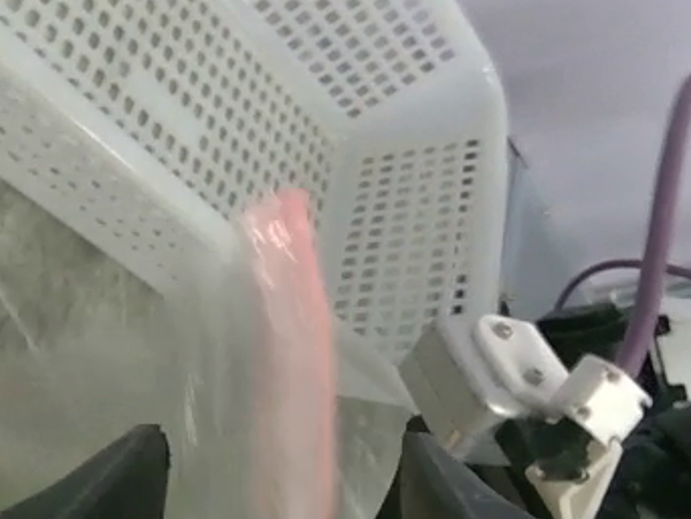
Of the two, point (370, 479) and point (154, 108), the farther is point (370, 479).
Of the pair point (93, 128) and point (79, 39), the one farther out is point (79, 39).
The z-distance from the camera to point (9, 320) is 0.313 m.
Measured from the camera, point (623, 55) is 0.716 m away.
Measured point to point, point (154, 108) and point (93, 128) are 0.174 m apart.
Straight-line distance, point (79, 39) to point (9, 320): 0.141 m.
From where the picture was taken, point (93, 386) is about 0.338 m away.
